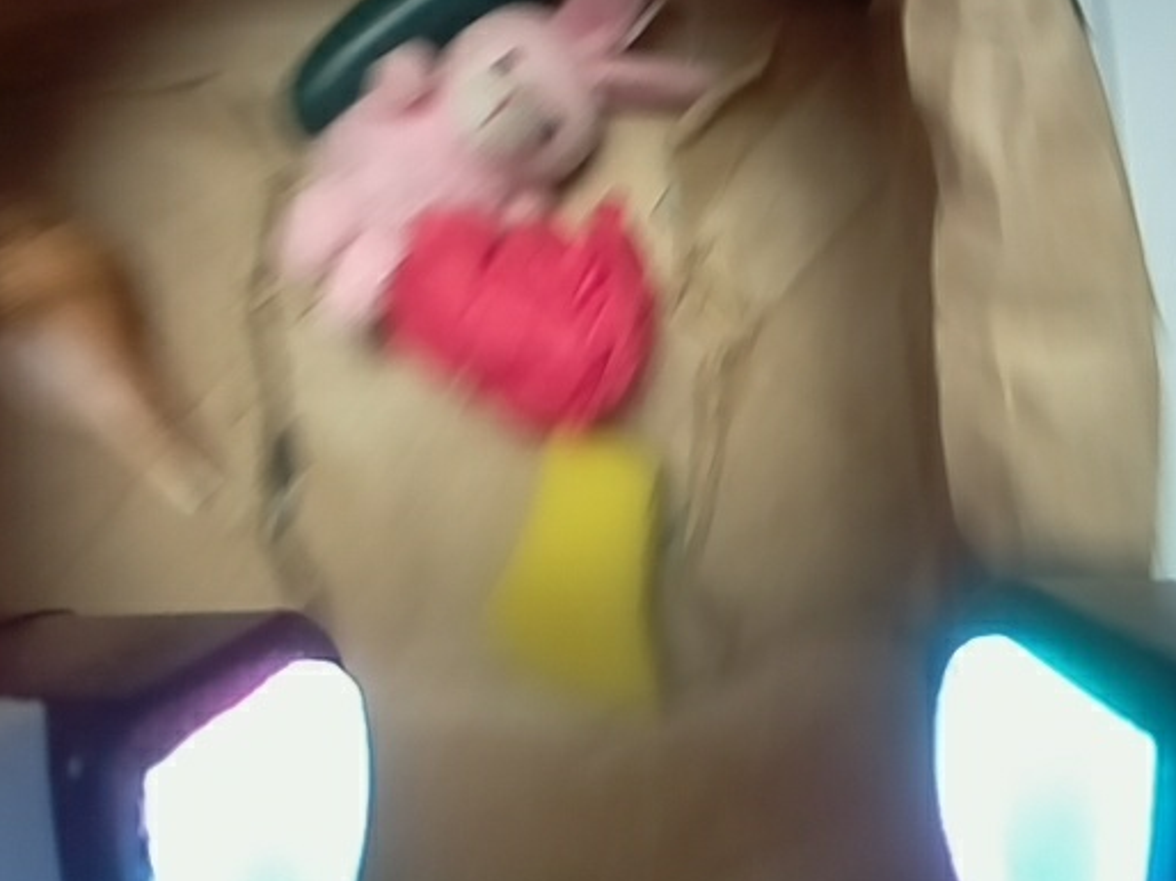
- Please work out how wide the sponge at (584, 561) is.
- Around 3.2 cm, I'd say.
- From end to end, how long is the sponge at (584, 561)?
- Maybe 5.6 cm.
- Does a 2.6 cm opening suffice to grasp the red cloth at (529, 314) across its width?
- No.
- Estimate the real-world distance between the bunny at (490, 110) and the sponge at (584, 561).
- Close to 9.8 cm.
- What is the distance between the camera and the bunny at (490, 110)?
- 15.8 cm or so.
